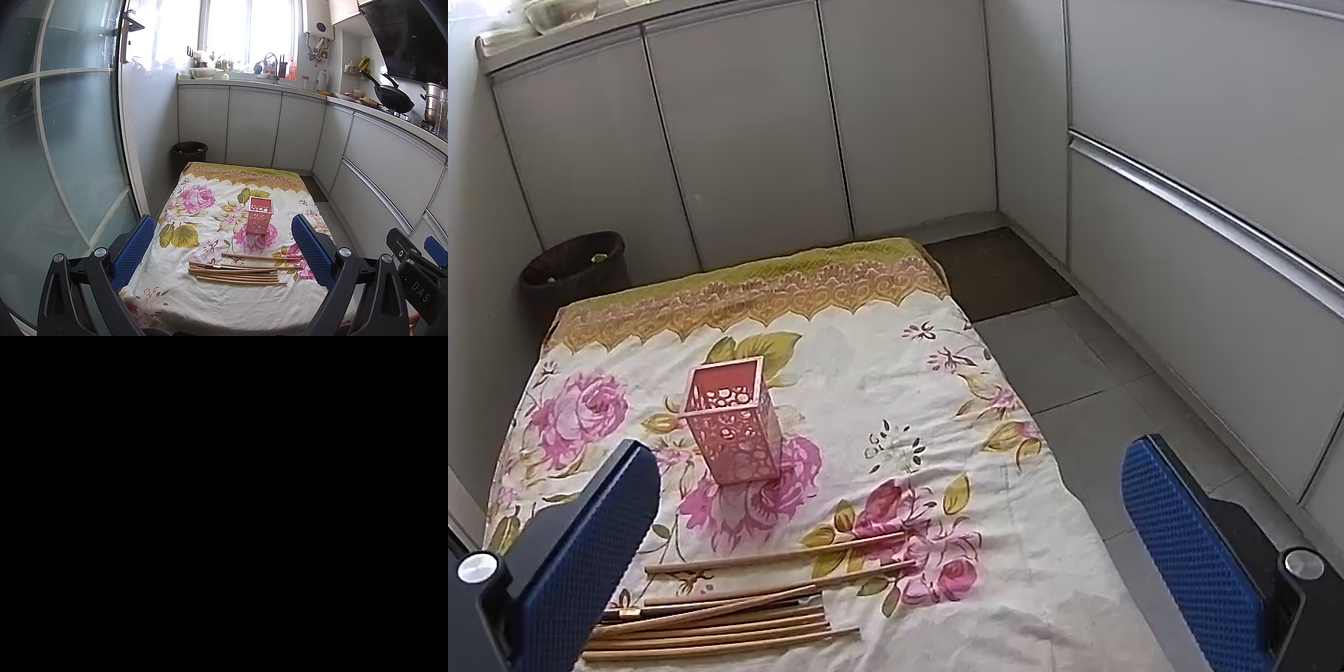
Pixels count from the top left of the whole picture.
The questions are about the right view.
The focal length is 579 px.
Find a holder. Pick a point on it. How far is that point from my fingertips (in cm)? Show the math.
Where the fingertips would meet: pixel (896, 445), depth ≈ 12.9 cm
Holder: pixel (731, 435), depth ≈ 51.2 cm
Forward = object depth - fingertip depth = 51.2 - 12.9 = 38.3 cm
Right of the fingertips ≈ -15.0 cm
Down from the fingertips ≈ 10.3 cm
Straight-line distance = sqrt(forward^2 + right^2 + down^2) = sqrt(38.3^2 + (-15.0)^2 + 10.3^2) = 42.4 cm
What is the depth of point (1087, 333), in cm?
118.9
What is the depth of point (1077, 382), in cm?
106.3
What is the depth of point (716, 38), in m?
1.178
